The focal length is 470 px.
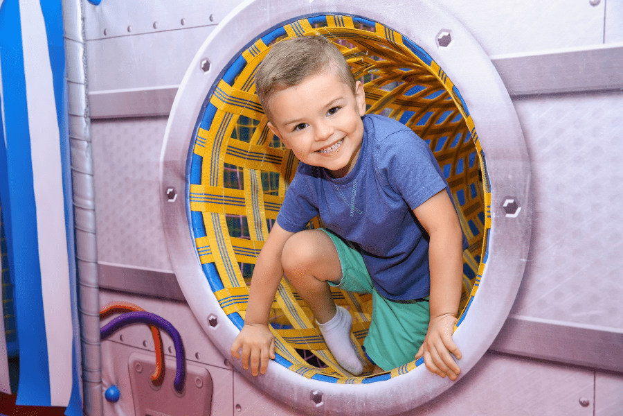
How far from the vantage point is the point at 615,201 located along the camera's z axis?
0.63 meters

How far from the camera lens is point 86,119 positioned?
1067 millimetres

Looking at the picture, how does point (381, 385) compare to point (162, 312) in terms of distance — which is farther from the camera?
point (162, 312)

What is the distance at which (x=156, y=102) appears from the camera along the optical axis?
3.23ft

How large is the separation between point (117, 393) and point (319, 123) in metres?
0.83

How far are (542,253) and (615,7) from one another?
0.33 meters

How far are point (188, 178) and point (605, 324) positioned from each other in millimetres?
757

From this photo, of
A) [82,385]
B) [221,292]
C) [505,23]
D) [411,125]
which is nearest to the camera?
[505,23]

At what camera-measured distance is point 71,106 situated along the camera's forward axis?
41.6 inches

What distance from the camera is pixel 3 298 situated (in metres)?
1.20

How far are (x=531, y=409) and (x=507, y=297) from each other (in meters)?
0.18

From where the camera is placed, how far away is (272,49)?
0.83 m

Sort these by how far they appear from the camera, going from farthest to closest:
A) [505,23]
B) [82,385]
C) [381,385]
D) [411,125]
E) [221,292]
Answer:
1. [411,125]
2. [82,385]
3. [221,292]
4. [381,385]
5. [505,23]

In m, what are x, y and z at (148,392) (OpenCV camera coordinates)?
(-0.37, 0.42, 1.08)

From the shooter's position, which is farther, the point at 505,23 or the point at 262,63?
the point at 262,63

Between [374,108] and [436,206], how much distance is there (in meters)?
0.59

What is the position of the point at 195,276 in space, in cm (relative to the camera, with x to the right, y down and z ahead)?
(-24, 14, 96)

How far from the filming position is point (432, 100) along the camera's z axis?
1.48m

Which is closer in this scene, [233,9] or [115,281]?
[233,9]

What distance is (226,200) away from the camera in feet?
3.36

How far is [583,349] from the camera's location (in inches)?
25.9

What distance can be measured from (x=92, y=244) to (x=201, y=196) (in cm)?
33

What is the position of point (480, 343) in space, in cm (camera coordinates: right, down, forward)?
(26, 20, 71)
